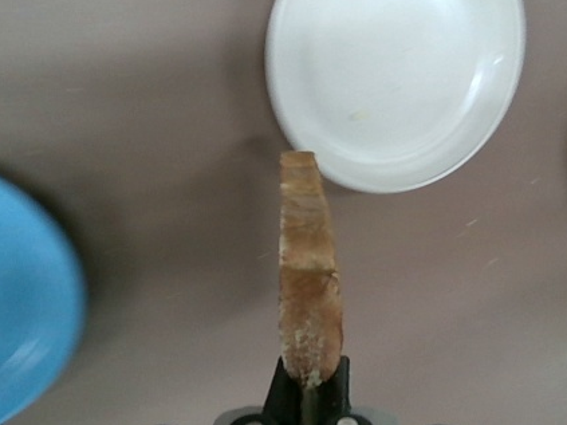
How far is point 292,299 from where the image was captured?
0.415 feet

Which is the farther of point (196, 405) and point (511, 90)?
point (196, 405)

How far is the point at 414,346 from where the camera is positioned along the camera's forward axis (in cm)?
49.5

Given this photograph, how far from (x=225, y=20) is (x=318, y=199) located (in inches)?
8.67

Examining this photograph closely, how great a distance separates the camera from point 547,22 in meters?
0.41

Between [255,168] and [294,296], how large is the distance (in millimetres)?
260

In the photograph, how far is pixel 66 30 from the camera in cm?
31.6

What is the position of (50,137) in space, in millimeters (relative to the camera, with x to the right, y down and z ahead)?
(-142, -47, 335)

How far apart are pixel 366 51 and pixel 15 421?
14.34 inches

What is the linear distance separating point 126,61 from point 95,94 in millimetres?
28

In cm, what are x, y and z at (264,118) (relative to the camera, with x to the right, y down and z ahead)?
(-1.3, -6.7, 36.9)

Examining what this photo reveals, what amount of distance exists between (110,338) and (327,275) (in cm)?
31.0

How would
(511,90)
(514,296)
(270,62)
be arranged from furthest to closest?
(514,296), (511,90), (270,62)

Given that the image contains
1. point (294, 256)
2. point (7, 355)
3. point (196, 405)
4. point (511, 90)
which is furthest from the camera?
point (196, 405)

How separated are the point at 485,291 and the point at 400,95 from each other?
0.758 feet

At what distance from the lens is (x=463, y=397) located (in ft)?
1.78

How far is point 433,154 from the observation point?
1.319ft

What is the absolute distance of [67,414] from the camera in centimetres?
40.9

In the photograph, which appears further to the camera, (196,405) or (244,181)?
(196,405)

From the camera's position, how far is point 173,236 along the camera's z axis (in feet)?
1.25

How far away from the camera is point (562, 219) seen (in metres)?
0.50

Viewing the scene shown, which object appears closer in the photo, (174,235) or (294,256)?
(294,256)

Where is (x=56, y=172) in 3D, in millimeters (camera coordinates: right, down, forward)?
(-142, -26, 344)
